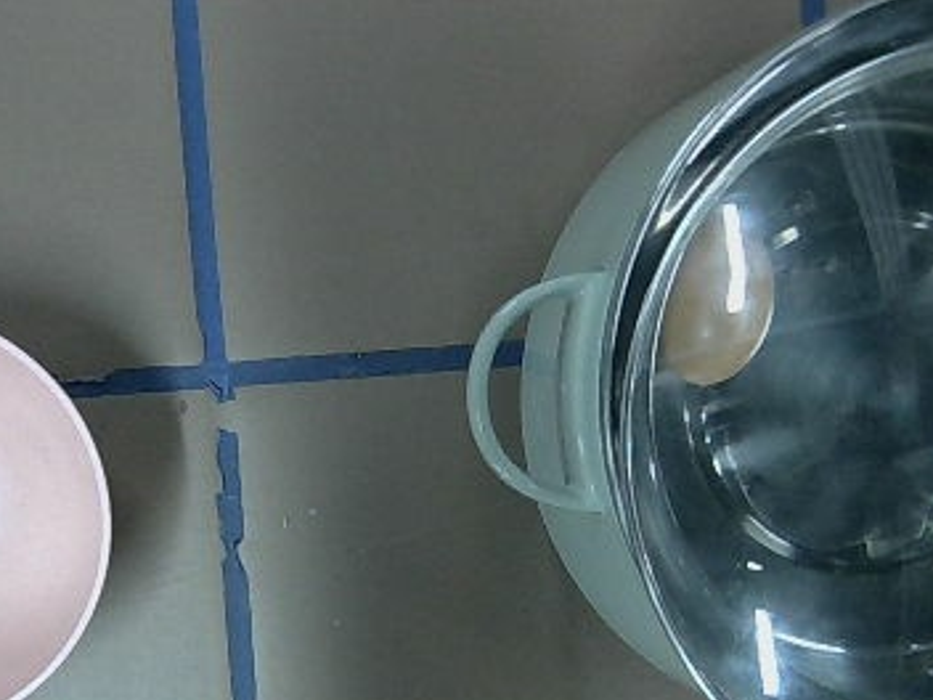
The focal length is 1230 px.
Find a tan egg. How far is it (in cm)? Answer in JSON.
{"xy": [716, 314], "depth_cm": 42.8}
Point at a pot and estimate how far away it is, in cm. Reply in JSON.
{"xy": [846, 367], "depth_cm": 45.0}
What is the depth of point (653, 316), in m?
0.35
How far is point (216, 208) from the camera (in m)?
0.48
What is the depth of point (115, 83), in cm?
47.4
